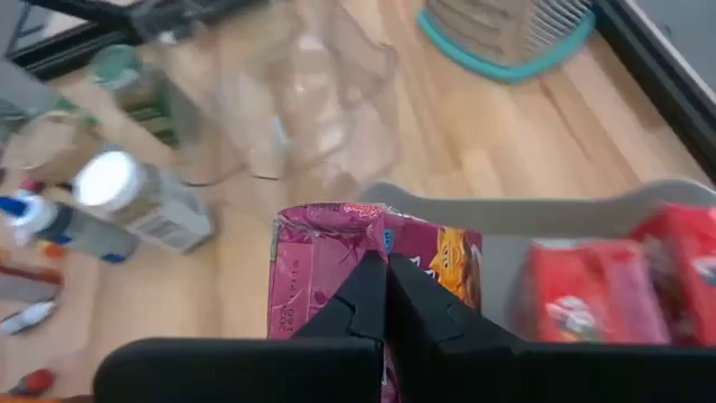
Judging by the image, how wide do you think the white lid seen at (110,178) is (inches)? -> 1.7
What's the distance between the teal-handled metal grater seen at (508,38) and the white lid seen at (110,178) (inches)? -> 13.0
